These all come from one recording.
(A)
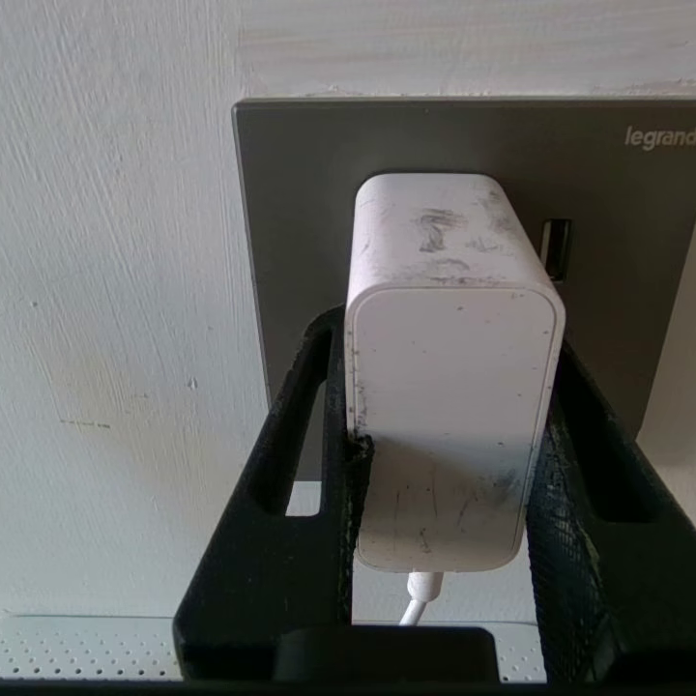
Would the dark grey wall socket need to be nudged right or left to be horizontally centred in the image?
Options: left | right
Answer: left
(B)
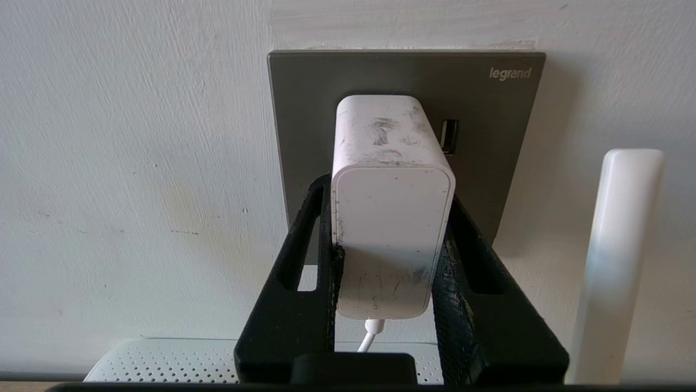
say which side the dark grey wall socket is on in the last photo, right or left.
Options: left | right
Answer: right
